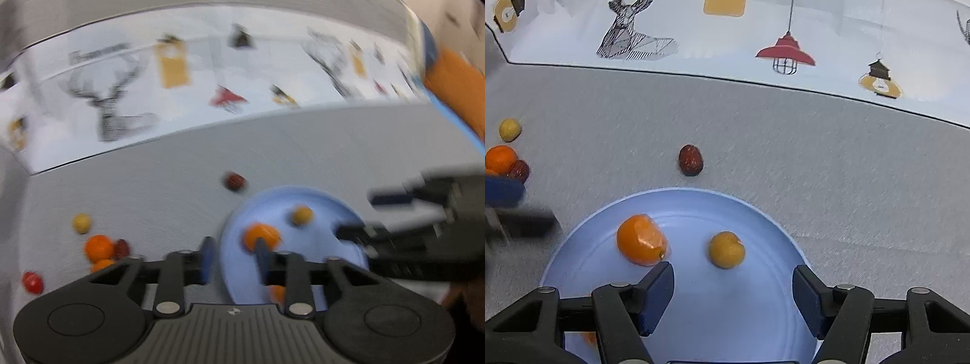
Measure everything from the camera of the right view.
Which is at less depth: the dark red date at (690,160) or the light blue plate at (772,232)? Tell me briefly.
The light blue plate is closest.
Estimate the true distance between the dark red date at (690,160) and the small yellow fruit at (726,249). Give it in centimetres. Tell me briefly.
Looks like 10.0 centimetres.
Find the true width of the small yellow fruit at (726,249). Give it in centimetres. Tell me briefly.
My estimate is 2.7 centimetres.
